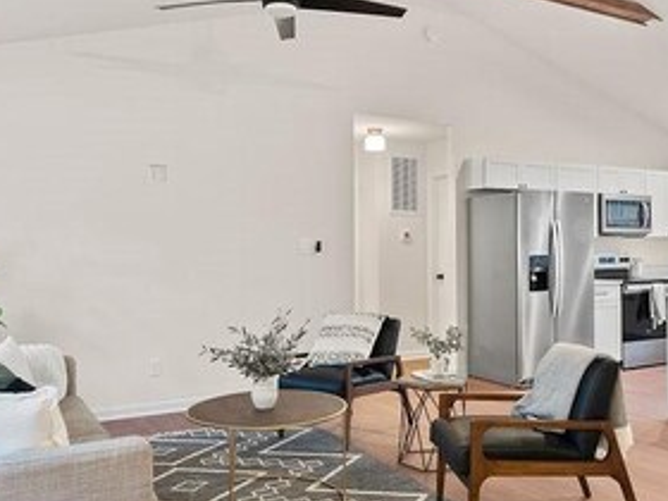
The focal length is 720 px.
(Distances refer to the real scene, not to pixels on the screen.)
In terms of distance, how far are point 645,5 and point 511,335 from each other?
290 centimetres

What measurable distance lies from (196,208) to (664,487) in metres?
3.67

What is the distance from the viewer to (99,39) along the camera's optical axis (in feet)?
16.9

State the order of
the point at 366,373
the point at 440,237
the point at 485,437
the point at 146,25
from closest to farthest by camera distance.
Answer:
the point at 485,437 < the point at 366,373 < the point at 146,25 < the point at 440,237

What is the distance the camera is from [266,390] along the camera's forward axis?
3279 millimetres

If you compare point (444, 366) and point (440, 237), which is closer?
point (444, 366)

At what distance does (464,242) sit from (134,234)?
2.96 metres

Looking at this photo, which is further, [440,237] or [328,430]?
[440,237]

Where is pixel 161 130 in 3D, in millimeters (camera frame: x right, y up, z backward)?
(-1246, 878, -5351)

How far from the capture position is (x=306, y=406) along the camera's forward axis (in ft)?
11.0

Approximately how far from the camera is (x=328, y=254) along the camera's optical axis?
19.4 ft

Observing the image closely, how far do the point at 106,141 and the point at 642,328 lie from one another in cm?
514

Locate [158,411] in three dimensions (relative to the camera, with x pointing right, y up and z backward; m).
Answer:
(-1.25, -1.17, -5.27)

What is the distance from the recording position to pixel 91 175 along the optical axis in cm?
515

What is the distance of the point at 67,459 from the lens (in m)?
2.13

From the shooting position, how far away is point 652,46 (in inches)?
240

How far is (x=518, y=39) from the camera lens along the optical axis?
265 inches

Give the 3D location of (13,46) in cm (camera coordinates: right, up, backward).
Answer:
(-212, 136, -496)

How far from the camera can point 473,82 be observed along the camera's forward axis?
664cm

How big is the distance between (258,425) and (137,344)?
2.48 metres

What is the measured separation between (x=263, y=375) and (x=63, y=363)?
1.39 m

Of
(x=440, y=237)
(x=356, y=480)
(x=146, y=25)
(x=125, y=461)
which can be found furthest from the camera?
(x=440, y=237)

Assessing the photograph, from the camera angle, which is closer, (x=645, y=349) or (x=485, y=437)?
(x=485, y=437)
